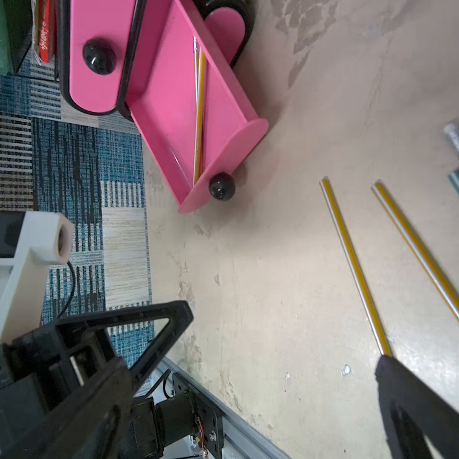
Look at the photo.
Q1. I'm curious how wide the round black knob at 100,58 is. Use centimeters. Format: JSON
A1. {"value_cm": 3.0}

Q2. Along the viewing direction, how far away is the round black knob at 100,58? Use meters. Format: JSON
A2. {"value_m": 0.266}

